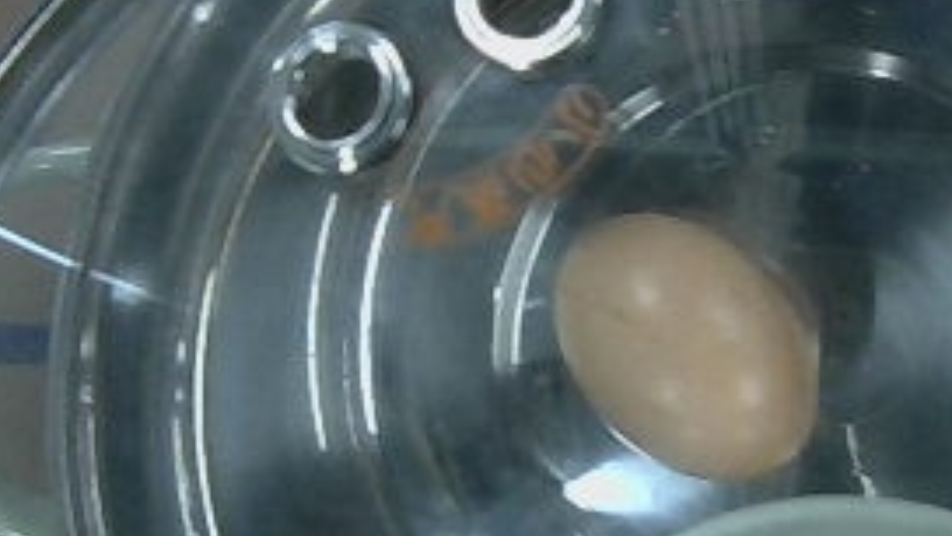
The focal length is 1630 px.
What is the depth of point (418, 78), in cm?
26.0
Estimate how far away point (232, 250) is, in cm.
26.3
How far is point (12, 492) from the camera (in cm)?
24.0
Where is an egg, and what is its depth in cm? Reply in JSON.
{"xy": [687, 341], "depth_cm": 30.8}
